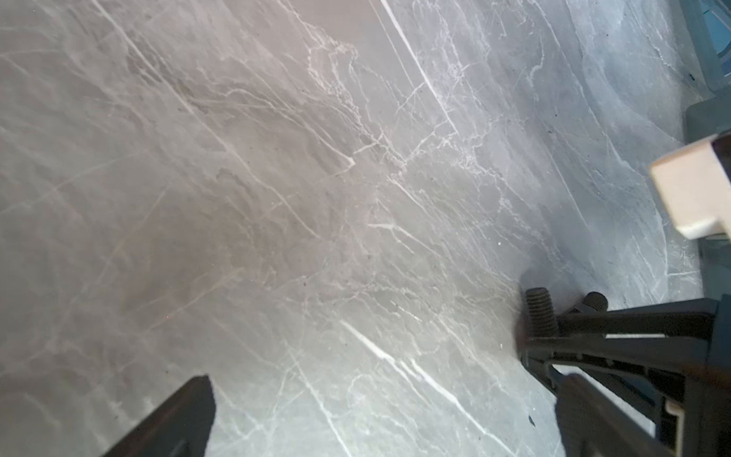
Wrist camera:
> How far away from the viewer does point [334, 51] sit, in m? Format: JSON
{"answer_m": 0.167}
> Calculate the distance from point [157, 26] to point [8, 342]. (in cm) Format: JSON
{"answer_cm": 10.7}
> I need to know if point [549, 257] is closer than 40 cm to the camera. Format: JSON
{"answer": true}
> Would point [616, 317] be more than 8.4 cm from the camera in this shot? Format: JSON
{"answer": true}
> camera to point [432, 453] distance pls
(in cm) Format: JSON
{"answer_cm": 17.4}
